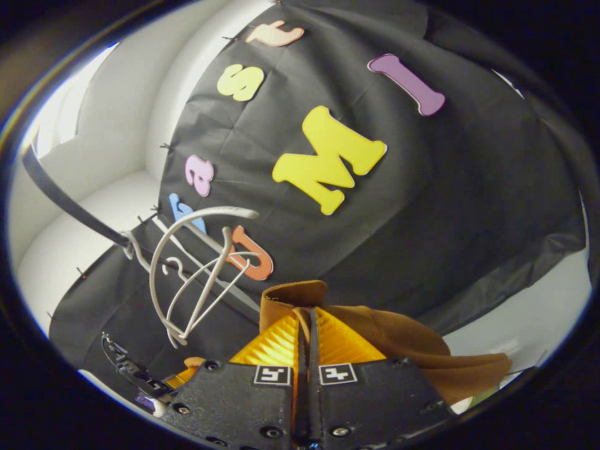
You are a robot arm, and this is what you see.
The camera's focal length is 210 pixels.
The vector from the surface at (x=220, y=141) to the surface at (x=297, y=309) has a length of 0.938 m.
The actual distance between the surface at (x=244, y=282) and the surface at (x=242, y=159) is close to 0.748 m.
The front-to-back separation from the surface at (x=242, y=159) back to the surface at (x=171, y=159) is 0.209 m.
